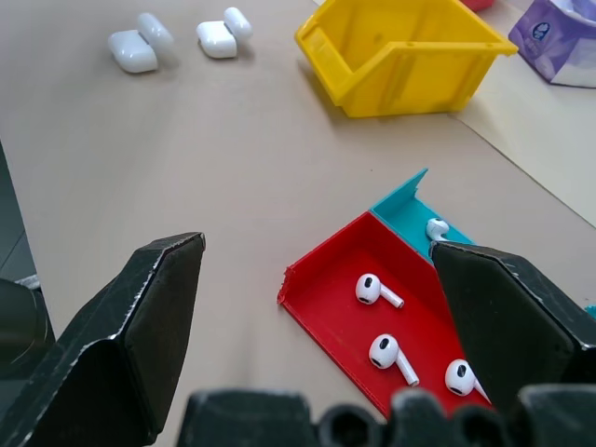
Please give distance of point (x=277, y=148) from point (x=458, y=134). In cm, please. 19.3 centimeters
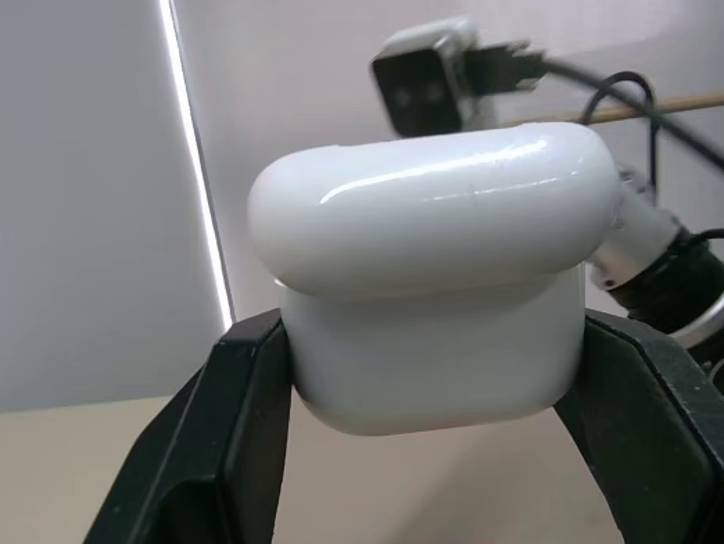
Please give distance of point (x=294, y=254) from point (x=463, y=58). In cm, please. 22.0 centimeters
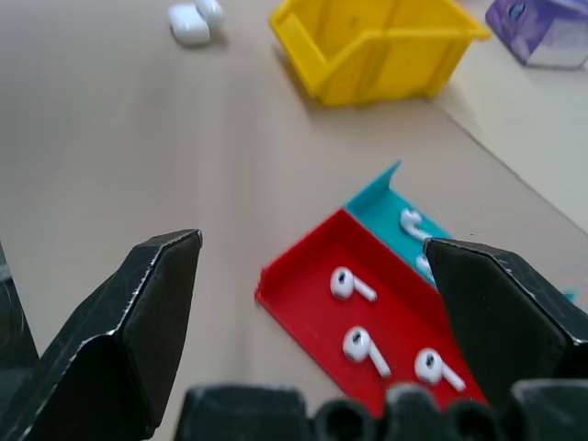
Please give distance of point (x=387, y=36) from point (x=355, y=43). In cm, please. 2.8 centimeters
